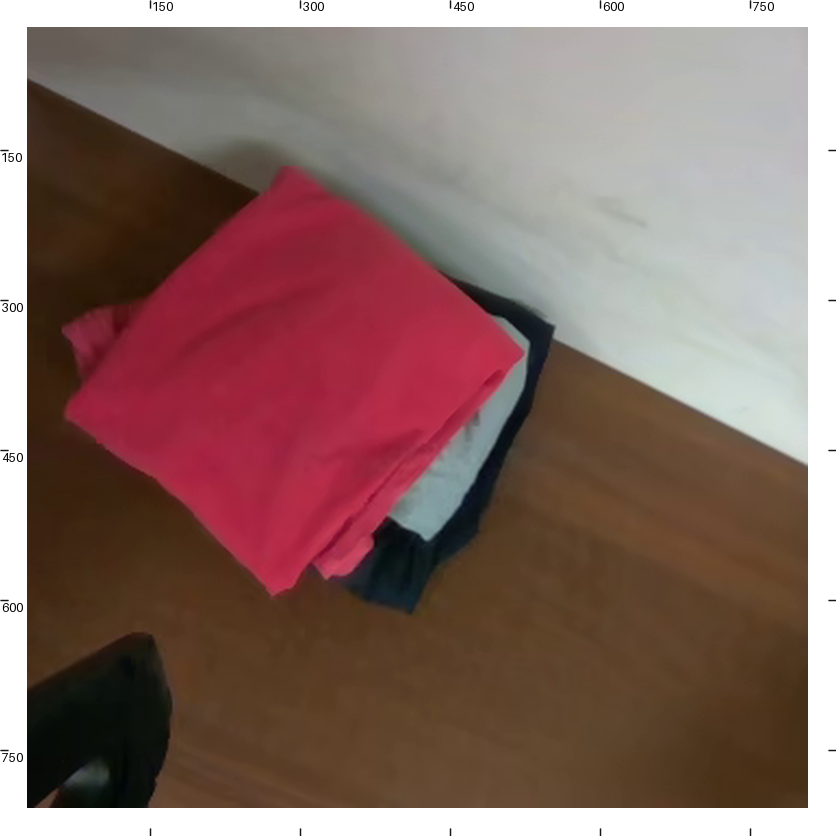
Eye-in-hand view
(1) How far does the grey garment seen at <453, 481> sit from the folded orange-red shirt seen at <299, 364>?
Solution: approx. 5.0 inches
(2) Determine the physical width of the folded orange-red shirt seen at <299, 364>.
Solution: approx. 7.9 inches
